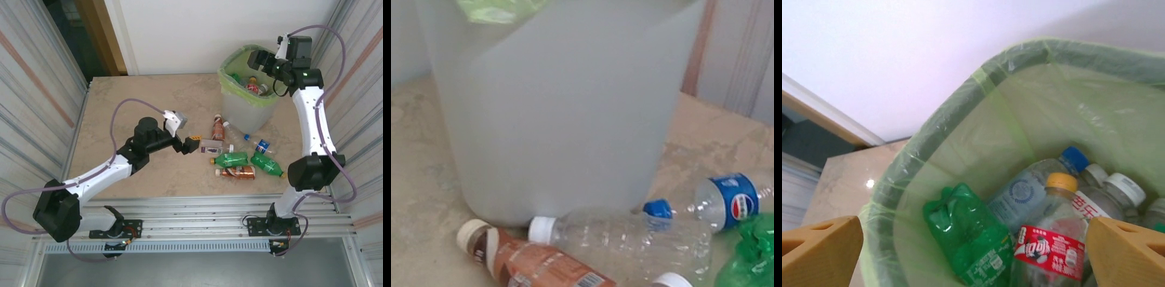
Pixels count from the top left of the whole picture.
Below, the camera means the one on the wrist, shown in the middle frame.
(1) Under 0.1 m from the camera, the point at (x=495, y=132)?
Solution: no
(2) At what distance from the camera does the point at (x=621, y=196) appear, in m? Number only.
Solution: 0.416
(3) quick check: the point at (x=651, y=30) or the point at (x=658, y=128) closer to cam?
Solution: point at (x=651, y=30)
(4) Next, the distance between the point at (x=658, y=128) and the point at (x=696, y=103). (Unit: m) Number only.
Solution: 0.310
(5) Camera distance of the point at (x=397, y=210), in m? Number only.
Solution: 0.449
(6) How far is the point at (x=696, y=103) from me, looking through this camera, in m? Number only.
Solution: 0.666
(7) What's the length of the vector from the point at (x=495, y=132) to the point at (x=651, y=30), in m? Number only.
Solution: 0.144
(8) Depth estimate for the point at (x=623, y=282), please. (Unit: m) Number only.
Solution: 0.355
